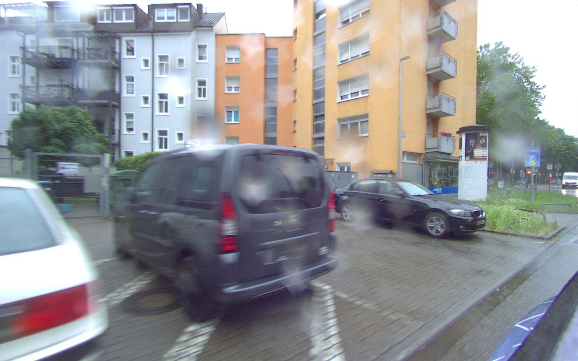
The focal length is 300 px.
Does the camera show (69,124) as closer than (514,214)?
No

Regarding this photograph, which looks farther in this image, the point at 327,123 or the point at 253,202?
the point at 327,123

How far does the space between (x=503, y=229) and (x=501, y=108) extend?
3121cm

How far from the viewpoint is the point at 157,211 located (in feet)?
12.2

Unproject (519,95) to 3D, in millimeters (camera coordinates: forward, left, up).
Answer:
(35079, -27499, 9177)

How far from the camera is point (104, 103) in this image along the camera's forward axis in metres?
26.5

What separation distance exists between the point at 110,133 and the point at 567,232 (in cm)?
3213

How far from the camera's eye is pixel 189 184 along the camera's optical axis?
3.23m

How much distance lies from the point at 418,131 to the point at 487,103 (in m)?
17.7

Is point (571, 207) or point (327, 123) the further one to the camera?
point (327, 123)

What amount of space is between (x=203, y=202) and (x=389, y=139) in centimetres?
1851

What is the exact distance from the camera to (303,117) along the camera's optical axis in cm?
2600

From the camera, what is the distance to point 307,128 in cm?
2555

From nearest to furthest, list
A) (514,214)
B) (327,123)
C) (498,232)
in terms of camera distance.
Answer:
(498,232), (514,214), (327,123)

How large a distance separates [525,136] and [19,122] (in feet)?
192

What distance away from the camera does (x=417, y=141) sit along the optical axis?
20.5 m

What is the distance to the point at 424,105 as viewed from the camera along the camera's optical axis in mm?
21186

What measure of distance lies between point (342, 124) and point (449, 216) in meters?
16.9

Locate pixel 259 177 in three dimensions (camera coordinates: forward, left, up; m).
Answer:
(2.91, 0.25, 0.00)

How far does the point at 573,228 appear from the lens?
9.09m

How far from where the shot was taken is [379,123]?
20193 mm

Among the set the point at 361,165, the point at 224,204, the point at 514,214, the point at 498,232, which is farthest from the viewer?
the point at 361,165

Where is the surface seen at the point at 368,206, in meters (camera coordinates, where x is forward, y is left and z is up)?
(8.93, -2.48, -0.86)
